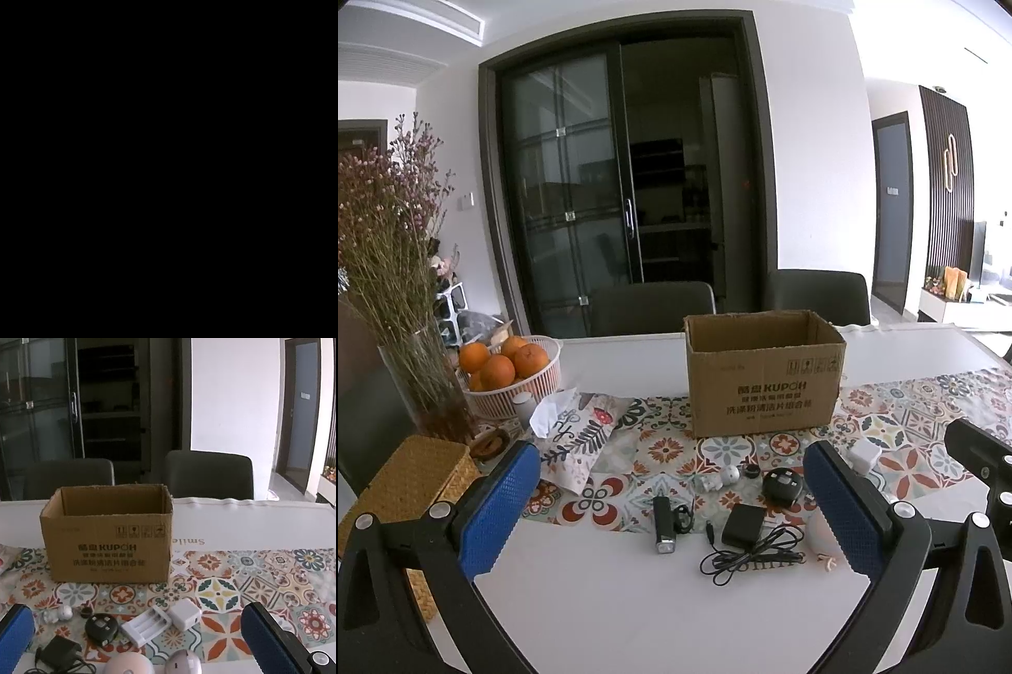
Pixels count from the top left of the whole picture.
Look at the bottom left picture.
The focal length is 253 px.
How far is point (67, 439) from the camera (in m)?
1.652
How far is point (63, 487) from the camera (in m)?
0.539
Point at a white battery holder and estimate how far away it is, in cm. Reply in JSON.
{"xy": [147, 625], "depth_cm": 39.8}
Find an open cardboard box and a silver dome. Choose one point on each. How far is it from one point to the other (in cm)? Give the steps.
Open cardboard box: at (106, 538), depth ≈ 43.3 cm
Silver dome: at (184, 668), depth ≈ 30.3 cm
Gap in the image plane ≈ 20.8 cm
Depth gap = 43.3 - 30.3 = 13.0 cm
Total distance = √(gap in the image plane² + depth gap²) = √(20.8² + 13.0²) = 24.5 cm
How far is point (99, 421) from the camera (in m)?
1.743
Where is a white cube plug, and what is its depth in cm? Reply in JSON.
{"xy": [184, 614], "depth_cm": 38.7}
